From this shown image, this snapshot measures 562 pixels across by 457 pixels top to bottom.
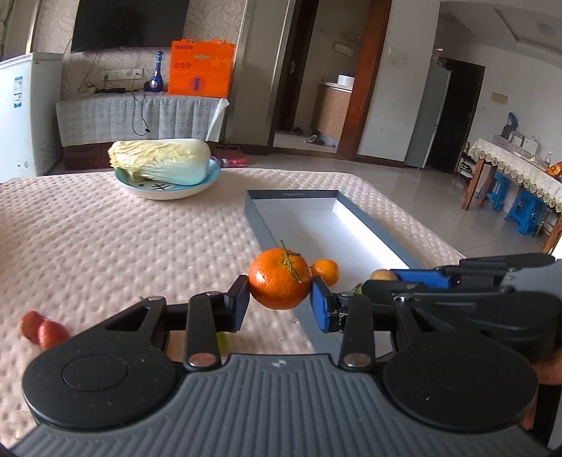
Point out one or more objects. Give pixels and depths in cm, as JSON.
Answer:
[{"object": "stemmed orange mandarin", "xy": [280, 277], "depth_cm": 13.8}, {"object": "long grey box", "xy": [372, 225], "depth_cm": 38.5}]

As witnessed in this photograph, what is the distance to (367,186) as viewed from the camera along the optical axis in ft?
2.13

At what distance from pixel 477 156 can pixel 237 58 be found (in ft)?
7.96

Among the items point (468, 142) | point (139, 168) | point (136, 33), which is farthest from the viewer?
point (468, 142)

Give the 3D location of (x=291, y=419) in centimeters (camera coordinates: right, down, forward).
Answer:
(0.2, 4.0, 4.1)

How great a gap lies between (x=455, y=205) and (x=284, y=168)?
1.89 meters

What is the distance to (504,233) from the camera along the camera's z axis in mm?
2022

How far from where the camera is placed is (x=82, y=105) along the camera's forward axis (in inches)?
48.51

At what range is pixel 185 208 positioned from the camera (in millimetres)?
403

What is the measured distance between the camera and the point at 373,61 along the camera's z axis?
2.18 metres

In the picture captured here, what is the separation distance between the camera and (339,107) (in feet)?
9.97

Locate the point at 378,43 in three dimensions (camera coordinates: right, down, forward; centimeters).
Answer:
(98.5, -177.8, 206.2)

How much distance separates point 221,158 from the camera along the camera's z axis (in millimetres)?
1868

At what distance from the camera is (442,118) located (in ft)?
10.72

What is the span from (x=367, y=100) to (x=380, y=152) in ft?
2.26

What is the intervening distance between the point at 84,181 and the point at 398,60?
2989 millimetres

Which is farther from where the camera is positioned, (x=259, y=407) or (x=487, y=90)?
(x=487, y=90)

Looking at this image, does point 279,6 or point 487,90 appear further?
point 487,90
